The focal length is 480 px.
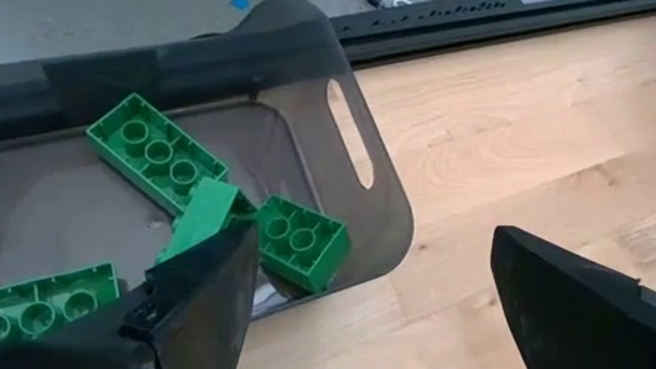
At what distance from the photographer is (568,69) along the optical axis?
36.8cm

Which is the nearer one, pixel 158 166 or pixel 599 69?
pixel 158 166

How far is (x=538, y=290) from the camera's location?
0.085 m

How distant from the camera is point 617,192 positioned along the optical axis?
1.093 ft

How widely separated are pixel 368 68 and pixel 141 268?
0.190 meters

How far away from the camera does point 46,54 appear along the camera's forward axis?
114.5 centimetres

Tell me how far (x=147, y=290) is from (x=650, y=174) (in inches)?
15.11

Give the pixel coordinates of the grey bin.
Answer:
(362, 164)

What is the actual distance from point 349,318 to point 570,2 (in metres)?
0.311

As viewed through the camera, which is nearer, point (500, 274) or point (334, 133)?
point (500, 274)

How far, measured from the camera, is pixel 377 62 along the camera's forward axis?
1.068ft

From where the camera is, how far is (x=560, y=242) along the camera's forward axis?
0.305 meters

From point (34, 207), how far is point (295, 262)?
0.135 m

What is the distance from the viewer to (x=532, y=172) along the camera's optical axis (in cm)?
32.2

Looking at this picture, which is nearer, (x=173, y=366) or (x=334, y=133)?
(x=173, y=366)

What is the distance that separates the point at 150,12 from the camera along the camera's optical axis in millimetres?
1258

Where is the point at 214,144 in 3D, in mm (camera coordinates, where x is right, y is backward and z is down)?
(-66, -276, -24)

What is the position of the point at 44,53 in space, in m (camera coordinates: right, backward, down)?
(-0.687, -1.145, -0.318)
